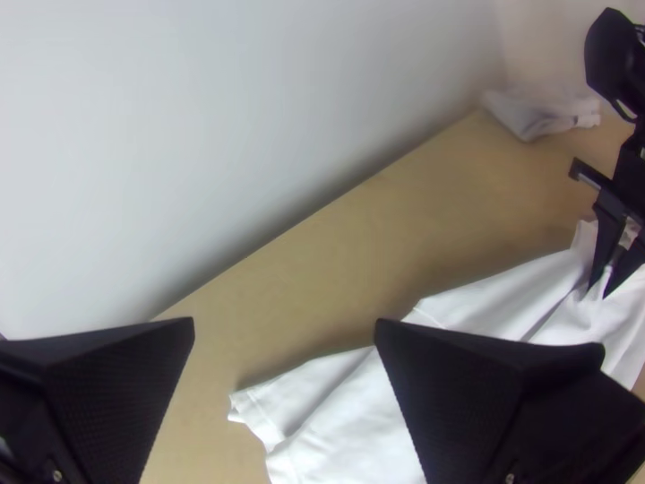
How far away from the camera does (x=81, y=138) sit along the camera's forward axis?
418 millimetres

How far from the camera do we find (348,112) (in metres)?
0.67

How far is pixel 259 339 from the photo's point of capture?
371 mm

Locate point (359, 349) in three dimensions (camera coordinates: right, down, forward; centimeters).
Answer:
(4.0, 10.8, 30.1)

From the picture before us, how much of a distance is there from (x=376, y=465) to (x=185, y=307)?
37.0cm

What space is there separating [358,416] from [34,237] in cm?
68.3

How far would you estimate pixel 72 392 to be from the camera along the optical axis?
0.04 meters

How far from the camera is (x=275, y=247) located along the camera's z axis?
0.49 meters

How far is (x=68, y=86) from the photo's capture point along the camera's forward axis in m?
0.36

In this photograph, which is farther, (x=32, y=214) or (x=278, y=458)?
(x=32, y=214)

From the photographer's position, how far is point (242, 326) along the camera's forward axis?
392 mm

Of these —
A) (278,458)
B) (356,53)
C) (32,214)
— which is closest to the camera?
(278,458)

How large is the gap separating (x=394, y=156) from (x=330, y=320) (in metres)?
0.57

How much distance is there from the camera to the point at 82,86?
0.38 meters

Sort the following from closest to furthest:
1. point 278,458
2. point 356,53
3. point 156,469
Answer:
point 278,458
point 156,469
point 356,53

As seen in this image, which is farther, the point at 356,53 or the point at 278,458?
the point at 356,53

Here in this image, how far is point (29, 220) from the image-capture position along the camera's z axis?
0.42 metres

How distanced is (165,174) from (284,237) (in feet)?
0.90

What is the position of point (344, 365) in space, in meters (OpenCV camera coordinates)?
(0.024, 0.122, 0.290)

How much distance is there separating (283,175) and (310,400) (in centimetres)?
49.8

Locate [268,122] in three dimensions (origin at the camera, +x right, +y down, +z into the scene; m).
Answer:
(-0.105, -0.243, 0.588)

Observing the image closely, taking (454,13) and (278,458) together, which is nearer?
(278,458)

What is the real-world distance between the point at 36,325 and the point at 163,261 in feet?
1.35
